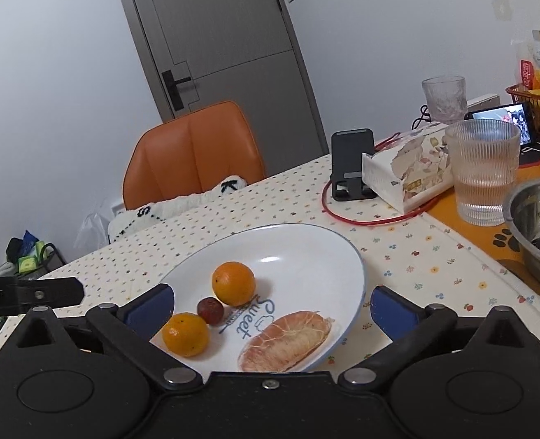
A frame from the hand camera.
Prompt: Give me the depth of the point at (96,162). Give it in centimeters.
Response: About 160.3 cm.

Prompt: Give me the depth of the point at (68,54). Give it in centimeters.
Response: About 130.9 cm.

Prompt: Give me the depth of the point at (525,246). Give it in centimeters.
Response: About 17.3 cm.

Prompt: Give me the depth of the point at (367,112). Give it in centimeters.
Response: About 128.2 cm.

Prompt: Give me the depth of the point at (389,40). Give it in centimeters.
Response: About 89.6 cm.

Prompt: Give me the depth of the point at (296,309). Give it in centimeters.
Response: About 26.2 cm.

